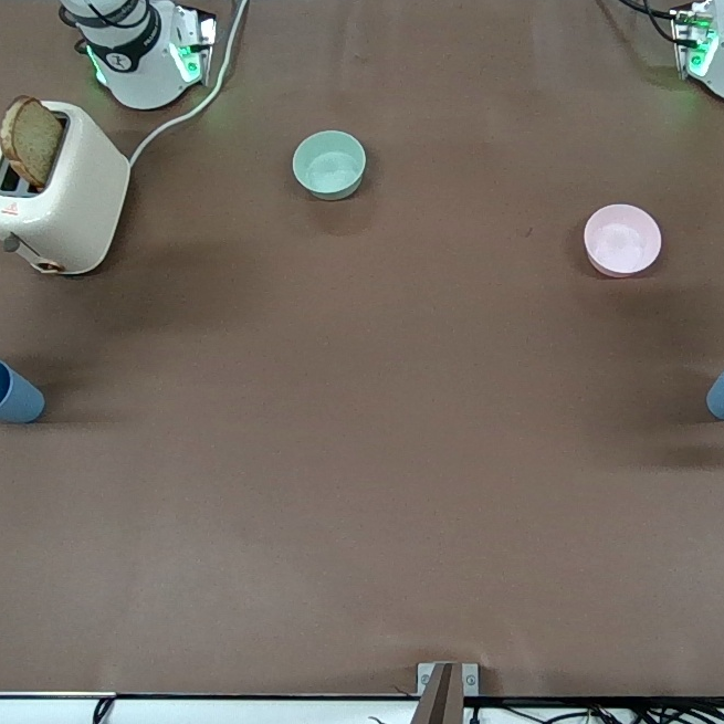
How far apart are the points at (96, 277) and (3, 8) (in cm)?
62.1
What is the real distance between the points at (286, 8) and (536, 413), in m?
0.897
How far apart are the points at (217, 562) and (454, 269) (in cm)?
56.4
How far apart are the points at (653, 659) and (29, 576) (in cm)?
87.0
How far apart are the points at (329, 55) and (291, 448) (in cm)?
72.3
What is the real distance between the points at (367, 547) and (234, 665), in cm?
23.0
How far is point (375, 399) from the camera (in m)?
1.107
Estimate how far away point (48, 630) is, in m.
0.998
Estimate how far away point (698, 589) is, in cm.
99.8
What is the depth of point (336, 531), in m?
1.042
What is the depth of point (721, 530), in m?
1.027
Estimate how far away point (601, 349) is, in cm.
112.2
